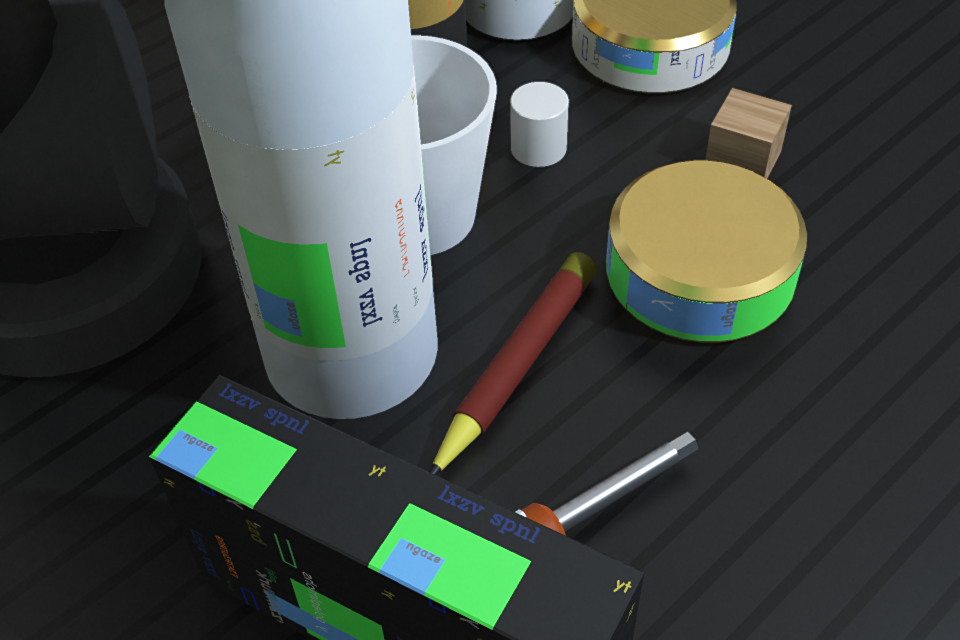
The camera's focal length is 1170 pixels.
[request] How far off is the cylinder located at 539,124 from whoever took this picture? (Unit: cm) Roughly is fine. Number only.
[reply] 56
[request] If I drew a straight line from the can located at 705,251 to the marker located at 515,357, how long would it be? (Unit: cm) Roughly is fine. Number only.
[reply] 9
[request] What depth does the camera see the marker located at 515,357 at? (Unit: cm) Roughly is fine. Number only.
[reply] 49
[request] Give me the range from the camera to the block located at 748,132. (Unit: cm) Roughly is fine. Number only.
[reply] 55
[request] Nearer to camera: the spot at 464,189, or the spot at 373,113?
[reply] spot at 373,113
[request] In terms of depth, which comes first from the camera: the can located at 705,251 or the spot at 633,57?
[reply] can located at 705,251
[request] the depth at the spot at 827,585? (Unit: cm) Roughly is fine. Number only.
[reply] 43
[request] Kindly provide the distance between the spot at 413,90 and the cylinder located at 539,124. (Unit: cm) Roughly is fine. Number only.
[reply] 17
